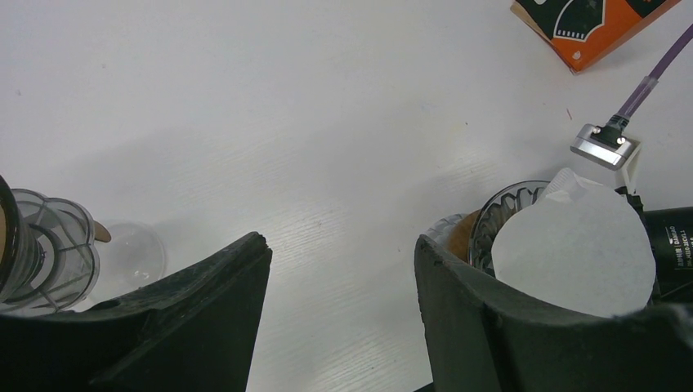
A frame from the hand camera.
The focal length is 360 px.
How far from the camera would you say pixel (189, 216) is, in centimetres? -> 37.7
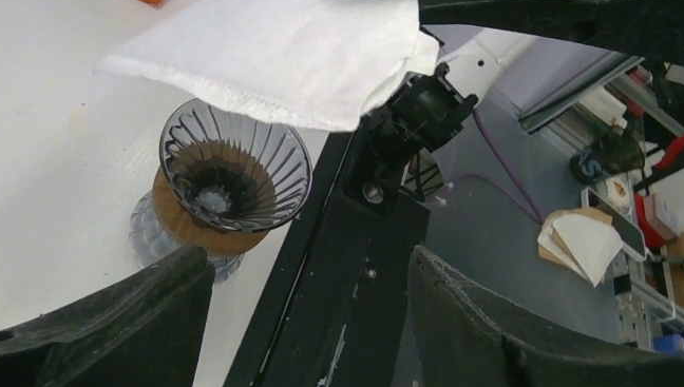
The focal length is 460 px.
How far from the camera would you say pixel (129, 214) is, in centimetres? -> 42.3
